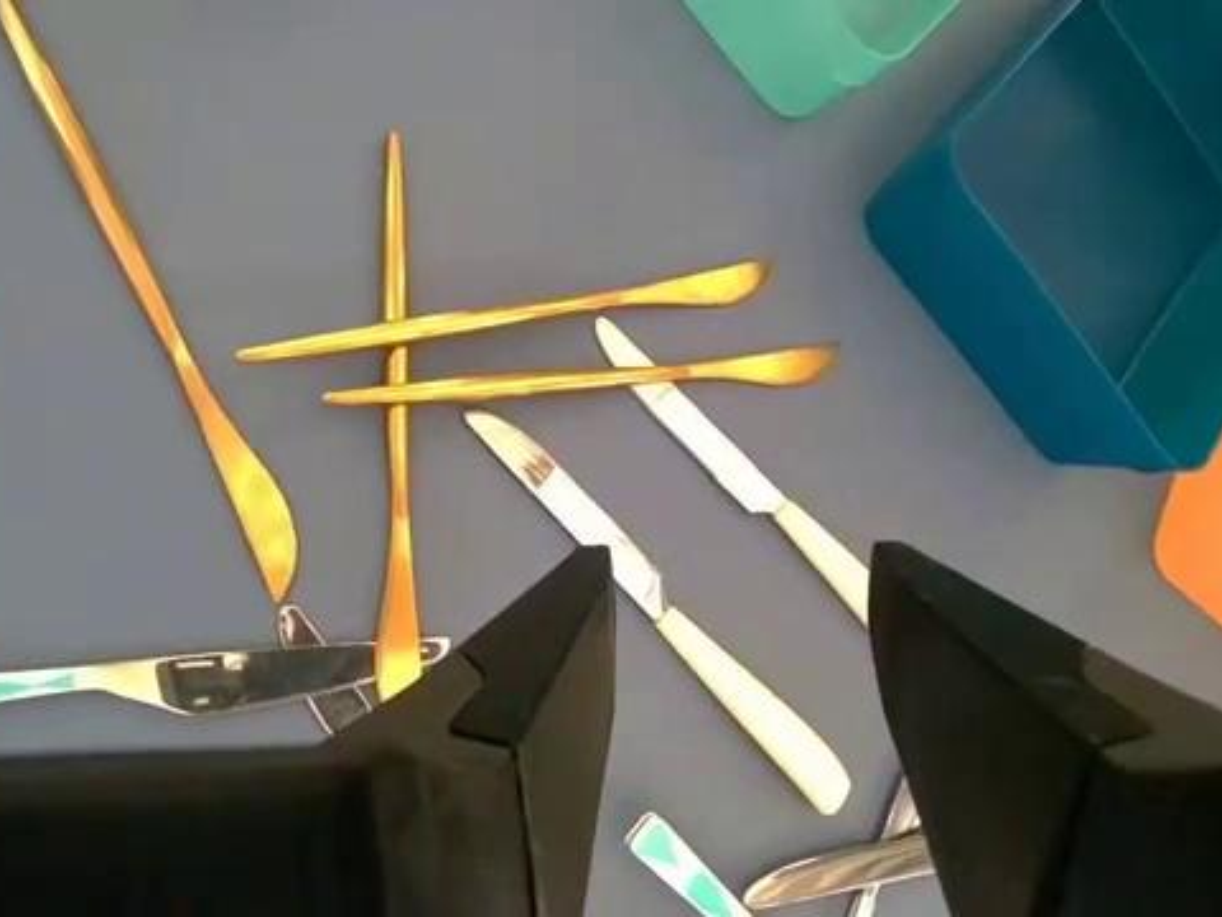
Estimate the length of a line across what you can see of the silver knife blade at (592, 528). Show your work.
Actual size ≈ 10.2 cm
Edges: (481, 411), (665, 605)
Apparent size = √((665 - 481)² + (605 - 411)²) = 267 px
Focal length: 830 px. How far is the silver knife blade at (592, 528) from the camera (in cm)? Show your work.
Depth = focal length × actual size / apparent size = 830 × 10.2 / 267 = 31.7 cm
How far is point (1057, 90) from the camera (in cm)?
45.3
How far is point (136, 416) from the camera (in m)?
0.264
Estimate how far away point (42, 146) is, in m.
0.263
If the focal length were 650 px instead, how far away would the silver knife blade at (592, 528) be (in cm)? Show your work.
Depth = focal length × actual size / apparent size = 650 × 10.2 / 267 = 24.8 cm
